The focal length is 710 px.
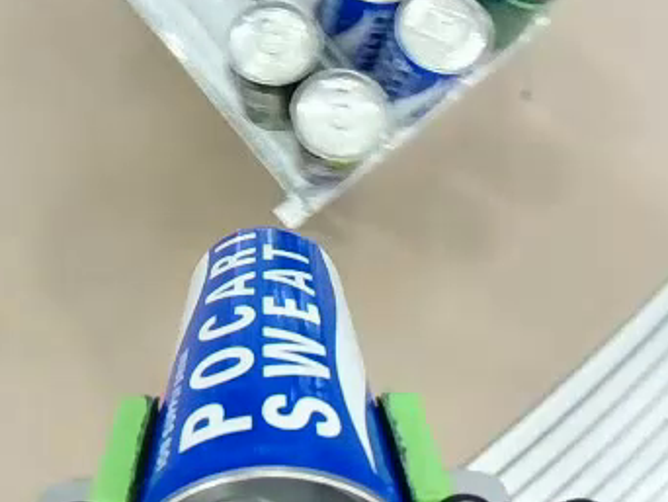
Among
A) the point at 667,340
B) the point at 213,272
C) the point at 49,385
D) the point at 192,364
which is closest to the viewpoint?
the point at 192,364

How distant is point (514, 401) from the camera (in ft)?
1.69

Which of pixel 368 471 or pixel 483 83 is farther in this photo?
pixel 483 83

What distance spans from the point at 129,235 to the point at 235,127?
0.358 ft

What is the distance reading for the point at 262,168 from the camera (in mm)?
503

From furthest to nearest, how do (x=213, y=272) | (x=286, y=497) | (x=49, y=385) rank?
(x=49, y=385) > (x=213, y=272) > (x=286, y=497)

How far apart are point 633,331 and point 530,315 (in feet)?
0.71

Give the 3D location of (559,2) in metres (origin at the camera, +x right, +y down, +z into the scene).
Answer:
(0.186, -0.198, 0.527)

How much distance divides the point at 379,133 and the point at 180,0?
0.21 m

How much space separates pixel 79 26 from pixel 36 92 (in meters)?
0.06

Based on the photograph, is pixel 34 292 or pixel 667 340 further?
pixel 667 340

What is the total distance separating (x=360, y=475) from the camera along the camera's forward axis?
0.11 meters

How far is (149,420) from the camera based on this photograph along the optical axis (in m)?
0.14

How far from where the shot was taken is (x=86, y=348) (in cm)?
48.7

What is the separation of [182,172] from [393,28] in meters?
0.20

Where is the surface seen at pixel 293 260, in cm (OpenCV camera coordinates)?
(-1.0, 0.3, 18.2)

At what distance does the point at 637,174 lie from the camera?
52.8cm

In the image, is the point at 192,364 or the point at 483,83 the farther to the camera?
the point at 483,83

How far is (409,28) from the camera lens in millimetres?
369

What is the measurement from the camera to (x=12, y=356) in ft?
1.58

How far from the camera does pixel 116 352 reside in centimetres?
48.9

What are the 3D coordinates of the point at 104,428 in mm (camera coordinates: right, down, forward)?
(-166, 132, 486)

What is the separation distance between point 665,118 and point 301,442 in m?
0.52
